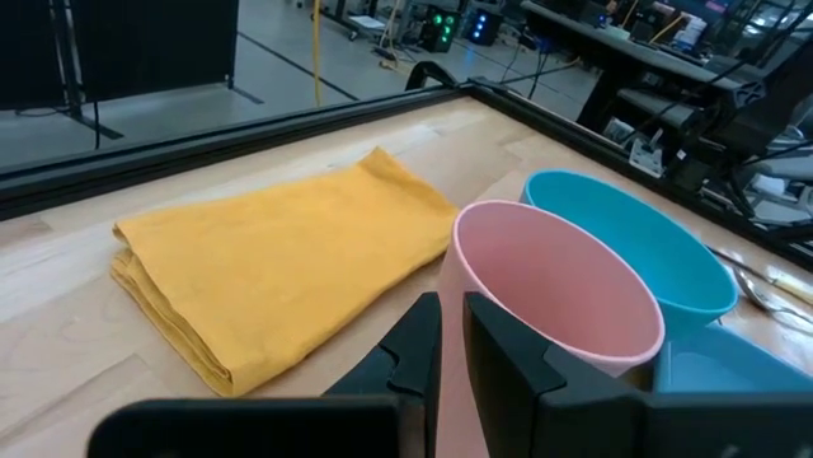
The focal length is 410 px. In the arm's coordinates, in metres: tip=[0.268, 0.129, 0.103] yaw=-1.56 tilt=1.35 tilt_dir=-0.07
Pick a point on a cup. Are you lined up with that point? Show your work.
Cup: at (546, 299)
Where the gripper would land, going straight down: below the picture
Gap right in the picture ≈ 0.066 m
Gap up in the picture ≈ 0.058 m
Picture right, in the arm's axes = (cos(yaw), sin(yaw)) = (cos(-1.56), sin(-1.56)) = (0.011, -1.000)
Picture up, in the arm's axes = (-sin(yaw), cos(yaw)) = (1.000, 0.011)
Move = gap right × picture right + gap up × picture up = 0.066 × (0.011, -1.000) + 0.058 × (1.000, 0.011) = (0.059, -0.065) m
New position = tip + move = (0.268, 0.129) + (0.059, -0.065) = (0.327, 0.064) m
Length of the move = √(0.059² + (-0.065)²) = 0.088 m
Lined up (within 0.02 m)? 0.088 ≥ 0.02, so no
